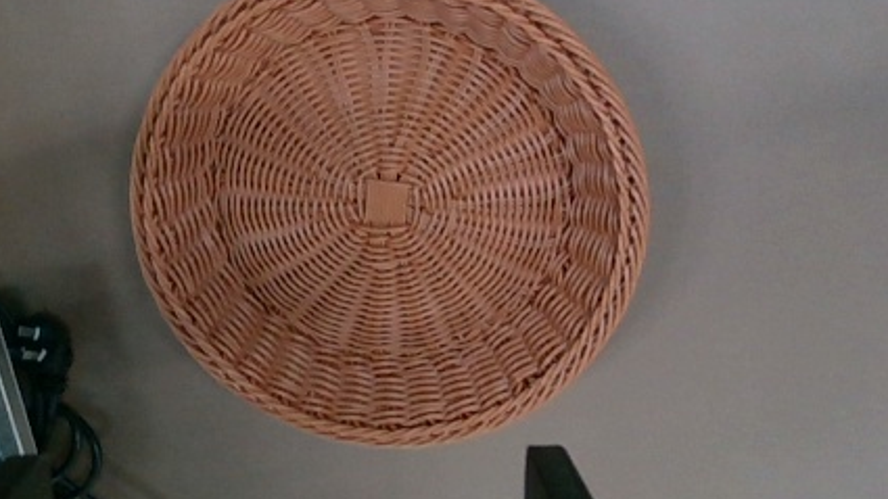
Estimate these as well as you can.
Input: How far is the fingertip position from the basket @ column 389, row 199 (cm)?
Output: 33.9 centimeters
